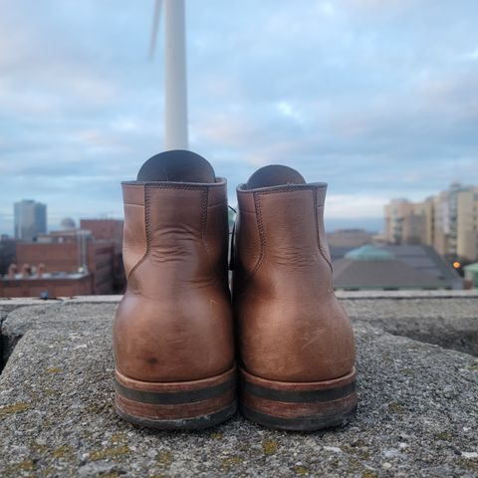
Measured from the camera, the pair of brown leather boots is 45.6 cm away.
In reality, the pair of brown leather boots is 14.0 cm wide.
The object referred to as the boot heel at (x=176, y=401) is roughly 7.1 cm long.
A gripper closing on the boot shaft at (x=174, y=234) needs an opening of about 7.2 cm.
